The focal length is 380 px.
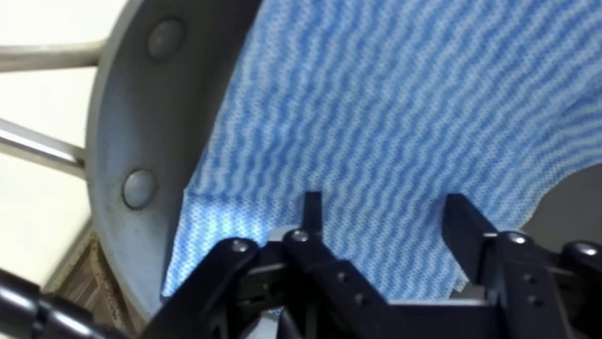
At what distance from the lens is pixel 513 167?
0.15m

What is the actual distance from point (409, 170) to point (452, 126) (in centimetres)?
2.4

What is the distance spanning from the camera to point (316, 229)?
131mm

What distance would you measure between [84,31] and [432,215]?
0.18 meters

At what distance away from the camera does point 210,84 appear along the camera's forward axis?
164mm

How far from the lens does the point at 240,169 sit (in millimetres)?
154

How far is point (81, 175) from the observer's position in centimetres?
13.6

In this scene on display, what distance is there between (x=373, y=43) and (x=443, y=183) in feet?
0.21

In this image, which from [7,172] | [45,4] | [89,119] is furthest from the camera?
[7,172]

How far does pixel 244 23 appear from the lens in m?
0.15

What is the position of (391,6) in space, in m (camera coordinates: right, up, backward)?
(0.031, 0.056, -0.133)

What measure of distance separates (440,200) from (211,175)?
3.76 inches

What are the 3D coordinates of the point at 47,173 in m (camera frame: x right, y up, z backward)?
(-0.139, -0.002, -0.216)

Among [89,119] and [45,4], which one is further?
[45,4]

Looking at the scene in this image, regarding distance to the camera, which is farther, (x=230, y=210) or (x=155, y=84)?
(x=230, y=210)

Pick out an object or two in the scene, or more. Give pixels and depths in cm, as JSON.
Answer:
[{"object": "blue striped towel", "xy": [394, 89], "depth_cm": 14.5}]

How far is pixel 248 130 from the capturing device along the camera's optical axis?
0.482ft

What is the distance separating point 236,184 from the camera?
0.516ft
